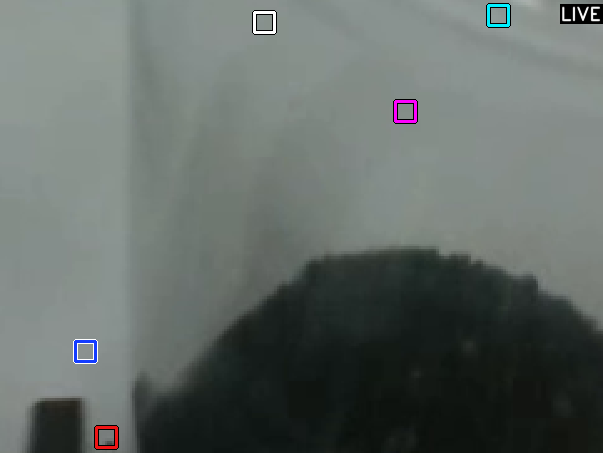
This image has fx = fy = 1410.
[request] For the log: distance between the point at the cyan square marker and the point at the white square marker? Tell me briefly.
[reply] Estimated: 0.045 meters.
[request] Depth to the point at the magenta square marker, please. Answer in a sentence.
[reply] The point at the magenta square marker sits about 0.268 meters away.
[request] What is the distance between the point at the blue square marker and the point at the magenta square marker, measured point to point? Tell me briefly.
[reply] roughly 0.077 meters
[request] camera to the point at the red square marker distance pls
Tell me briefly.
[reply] About 0.227 meters from the camera.
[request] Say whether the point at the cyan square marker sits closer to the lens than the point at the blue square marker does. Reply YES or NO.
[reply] NO
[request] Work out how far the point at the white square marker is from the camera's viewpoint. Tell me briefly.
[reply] Approximately 0.275 meters.
